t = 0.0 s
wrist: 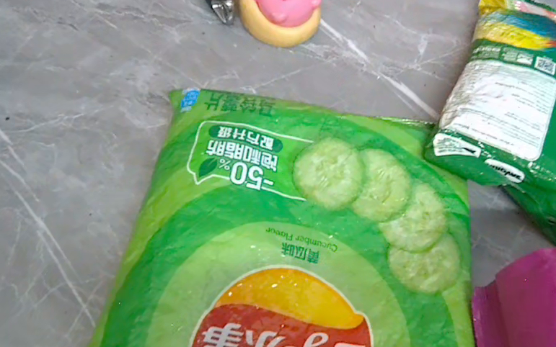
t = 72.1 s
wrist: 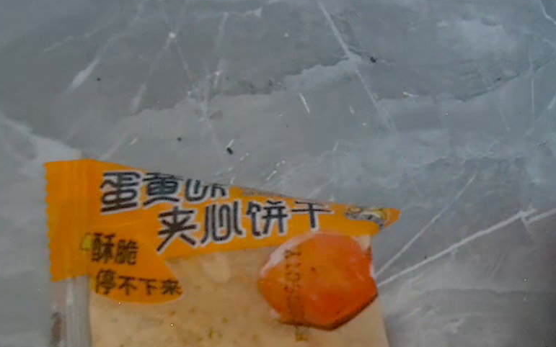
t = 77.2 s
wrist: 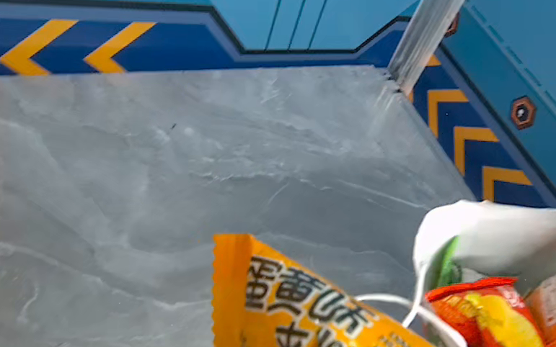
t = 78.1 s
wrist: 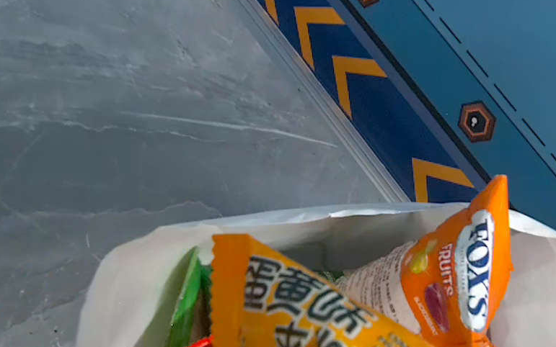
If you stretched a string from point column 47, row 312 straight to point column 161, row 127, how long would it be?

Around 19.2 centimetres.

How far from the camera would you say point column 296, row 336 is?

Around 9.7 centimetres.

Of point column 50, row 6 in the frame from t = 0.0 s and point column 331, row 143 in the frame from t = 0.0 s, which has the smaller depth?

Point column 331, row 143 in the frame from t = 0.0 s.

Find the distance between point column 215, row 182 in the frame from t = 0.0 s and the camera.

Around 24.6 centimetres.

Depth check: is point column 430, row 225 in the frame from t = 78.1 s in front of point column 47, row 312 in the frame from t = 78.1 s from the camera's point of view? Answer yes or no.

Yes.

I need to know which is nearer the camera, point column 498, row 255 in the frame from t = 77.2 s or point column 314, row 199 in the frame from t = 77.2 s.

Point column 498, row 255 in the frame from t = 77.2 s.

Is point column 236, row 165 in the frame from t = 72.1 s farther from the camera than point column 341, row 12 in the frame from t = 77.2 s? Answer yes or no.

No.

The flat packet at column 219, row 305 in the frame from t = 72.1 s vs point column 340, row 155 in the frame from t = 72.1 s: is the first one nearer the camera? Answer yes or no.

Yes.

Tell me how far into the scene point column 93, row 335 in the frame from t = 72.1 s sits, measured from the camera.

Around 13.6 centimetres.

